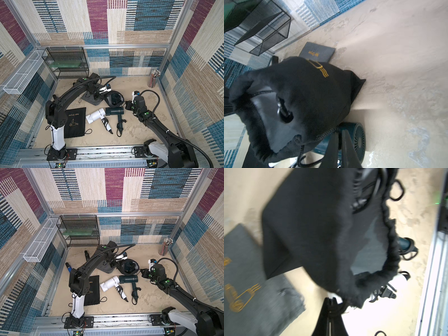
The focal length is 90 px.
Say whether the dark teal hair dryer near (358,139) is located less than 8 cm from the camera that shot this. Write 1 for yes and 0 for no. 0
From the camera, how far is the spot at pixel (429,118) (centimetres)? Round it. 17 cm
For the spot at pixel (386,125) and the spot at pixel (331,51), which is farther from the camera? The spot at pixel (331,51)
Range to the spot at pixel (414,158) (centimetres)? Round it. 16 cm
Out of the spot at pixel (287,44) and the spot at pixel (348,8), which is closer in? The spot at pixel (348,8)
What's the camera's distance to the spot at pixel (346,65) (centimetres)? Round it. 31 cm
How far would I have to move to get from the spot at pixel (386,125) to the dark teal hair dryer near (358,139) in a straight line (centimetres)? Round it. 7 cm
